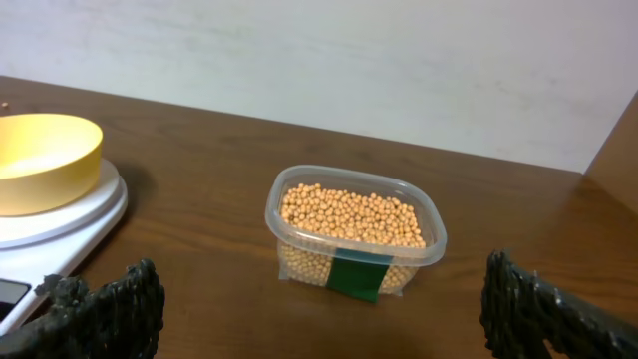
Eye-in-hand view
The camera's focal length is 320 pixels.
Q: Which way must the camera pan, right or left, for the white scale @ (50, 239) to leave the frame without ever passing the middle?
A: right
Q: Would the white scale @ (50, 239) get closer to the centre if the camera's view shifted left?
A: yes
